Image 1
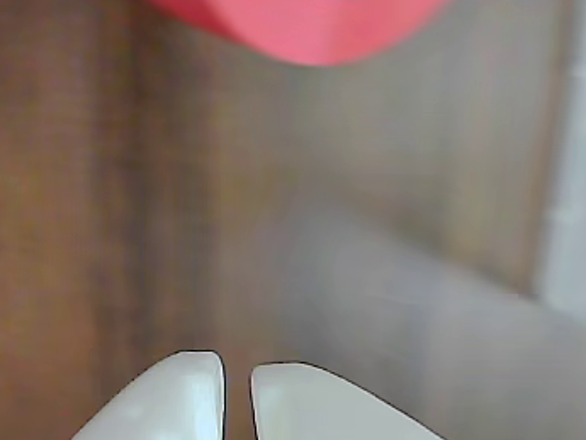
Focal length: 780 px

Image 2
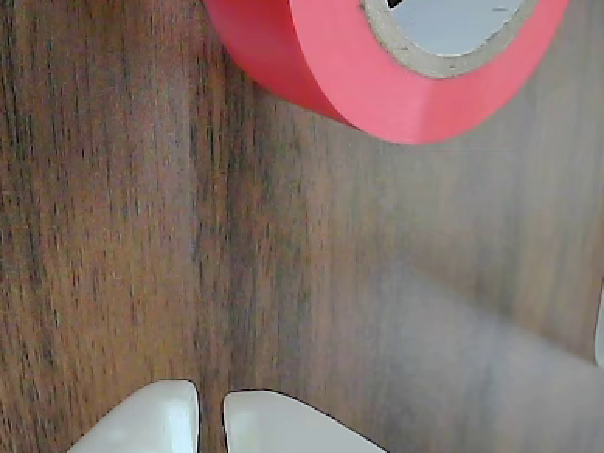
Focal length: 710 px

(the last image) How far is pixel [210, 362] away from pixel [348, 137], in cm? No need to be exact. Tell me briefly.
Just about 7 centimeters.

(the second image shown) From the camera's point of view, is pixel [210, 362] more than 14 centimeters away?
yes

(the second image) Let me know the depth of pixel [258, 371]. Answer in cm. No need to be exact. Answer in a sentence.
I'd say 19 centimeters.

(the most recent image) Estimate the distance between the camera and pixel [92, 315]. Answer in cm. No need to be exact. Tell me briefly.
Approximately 16 centimeters.

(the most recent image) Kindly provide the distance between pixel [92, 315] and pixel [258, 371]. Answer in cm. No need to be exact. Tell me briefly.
roughly 5 centimeters

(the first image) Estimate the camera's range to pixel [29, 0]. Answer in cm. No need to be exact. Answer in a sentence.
It's 13 centimeters away.

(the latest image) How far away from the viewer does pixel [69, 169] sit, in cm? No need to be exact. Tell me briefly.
14 centimeters.

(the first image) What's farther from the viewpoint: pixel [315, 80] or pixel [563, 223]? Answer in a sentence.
Pixel [563, 223] is further.

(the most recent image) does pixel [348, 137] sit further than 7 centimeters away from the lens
yes

